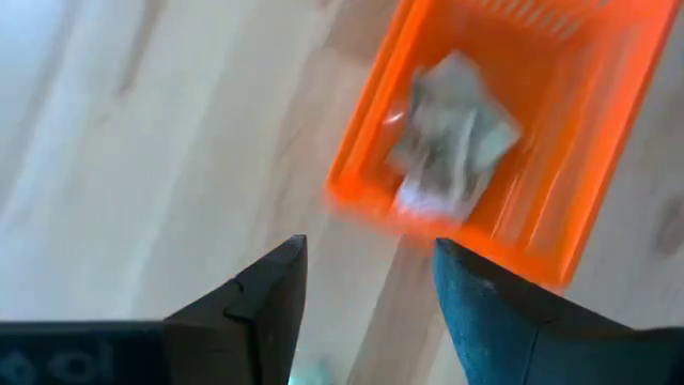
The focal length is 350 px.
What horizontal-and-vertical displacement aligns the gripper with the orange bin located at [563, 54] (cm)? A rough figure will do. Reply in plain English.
Shift 12 centimeters right and 7 centimeters up.
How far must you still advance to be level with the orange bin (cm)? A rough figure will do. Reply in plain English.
12 centimeters.
